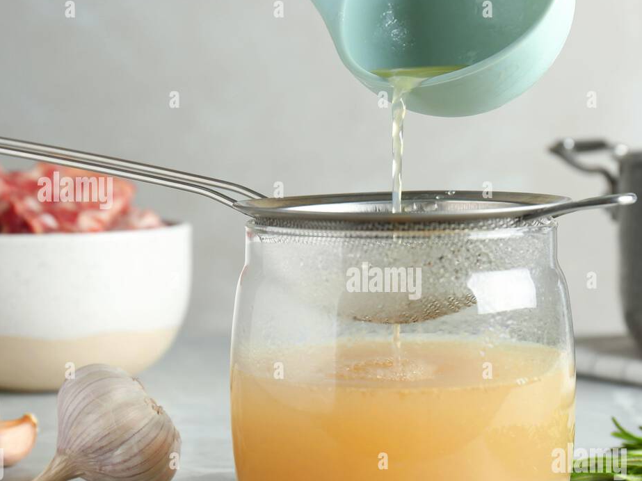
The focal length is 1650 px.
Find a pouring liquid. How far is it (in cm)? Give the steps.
Pixel: (396, 137)
Opposite edges: (396, 362), (407, 69)
Span in pixels = √((407 − 396)² + (362 − 69)²) = 293 px
Real span ≈ 10.0 cm
Depth = focal length × real span ÷ span in pixels = 1650 × 10.0 ÷ 293 = 56.3 cm
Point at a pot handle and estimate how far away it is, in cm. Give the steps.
Pixel: (586, 147)
Opposite edges: (553, 144), (618, 176)
Span in pixels = √((618 − 553)² + (176 − 144)²) = 72 px
Real span ≈ 3.5 cm
Depth = focal length × real span ÷ span in pixels = 1650 × 3.5 ÷ 72 = 80.2 cm
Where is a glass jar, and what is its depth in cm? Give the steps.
Pixel: (401, 384)
Opposite edges: (233, 413), (572, 354)
Span in pixels = √((572 − 233)² + (413 − 354)²) = 344 px
Real span ≈ 10.6 cm
Depth = focal length × real span ÷ span in pixels = 1650 × 10.6 ÷ 344 = 50.8 cm
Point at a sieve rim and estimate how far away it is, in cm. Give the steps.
Pixel: (411, 201)
Opposite edges: (238, 209), (568, 201)
Span in pixels = √((568 − 238)² + (209 − 201)²) = 330 px
Real span ≈ 10.7 cm
Depth = focal length × real span ÷ span in pixels = 1650 × 10.7 ÷ 330 = 53.5 cm
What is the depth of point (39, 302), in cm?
70.7
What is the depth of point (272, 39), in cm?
91.3
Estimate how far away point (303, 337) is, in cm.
51.4
